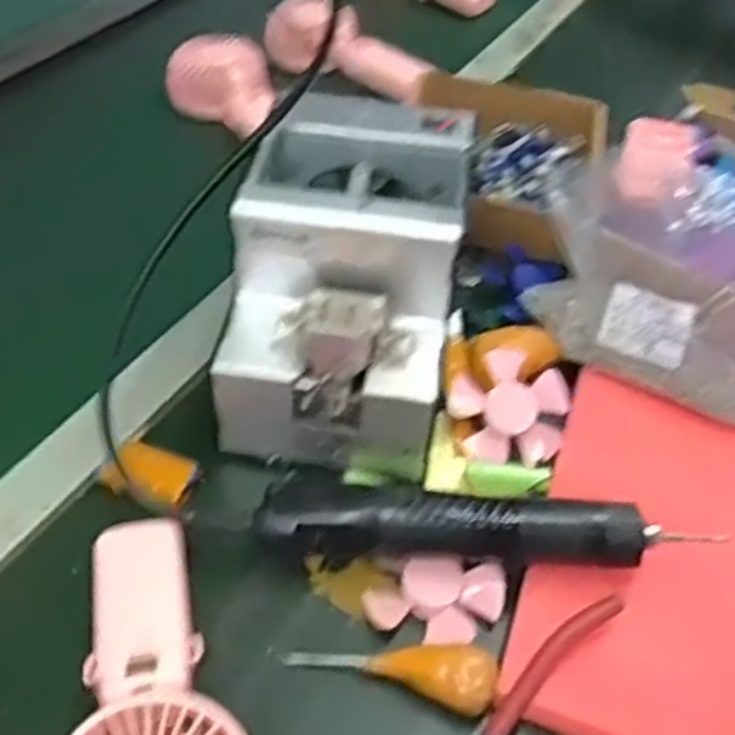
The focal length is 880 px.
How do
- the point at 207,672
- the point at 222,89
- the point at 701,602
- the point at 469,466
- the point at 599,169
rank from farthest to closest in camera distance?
the point at 222,89, the point at 599,169, the point at 469,466, the point at 701,602, the point at 207,672

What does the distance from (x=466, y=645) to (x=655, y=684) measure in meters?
0.095

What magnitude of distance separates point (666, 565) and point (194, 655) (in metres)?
0.251

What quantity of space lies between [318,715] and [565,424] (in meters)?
0.224

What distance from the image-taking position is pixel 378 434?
0.491 meters

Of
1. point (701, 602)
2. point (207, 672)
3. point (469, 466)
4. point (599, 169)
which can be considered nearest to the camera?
point (207, 672)

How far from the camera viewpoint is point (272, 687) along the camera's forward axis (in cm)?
44.1

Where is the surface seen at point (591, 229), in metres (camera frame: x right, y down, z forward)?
(0.145, -0.090, 0.573)

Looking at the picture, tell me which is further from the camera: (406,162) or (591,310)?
(591,310)

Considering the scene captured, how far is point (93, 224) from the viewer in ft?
3.475

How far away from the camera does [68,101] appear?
3.371 ft

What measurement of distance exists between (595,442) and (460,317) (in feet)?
0.410

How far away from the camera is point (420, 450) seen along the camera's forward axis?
19.51 inches

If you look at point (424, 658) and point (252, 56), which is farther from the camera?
point (252, 56)

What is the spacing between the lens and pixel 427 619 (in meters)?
0.470

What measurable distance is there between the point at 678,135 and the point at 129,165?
685 millimetres

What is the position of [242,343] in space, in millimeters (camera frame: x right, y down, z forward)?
(-70, -14, 495)

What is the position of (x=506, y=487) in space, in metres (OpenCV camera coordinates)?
(0.081, 0.070, 0.525)

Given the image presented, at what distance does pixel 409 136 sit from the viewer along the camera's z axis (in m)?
0.509

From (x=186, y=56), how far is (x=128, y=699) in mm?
562

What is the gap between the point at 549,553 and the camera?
46.2cm

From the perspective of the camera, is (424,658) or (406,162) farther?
(406,162)

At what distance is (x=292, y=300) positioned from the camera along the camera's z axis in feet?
1.636
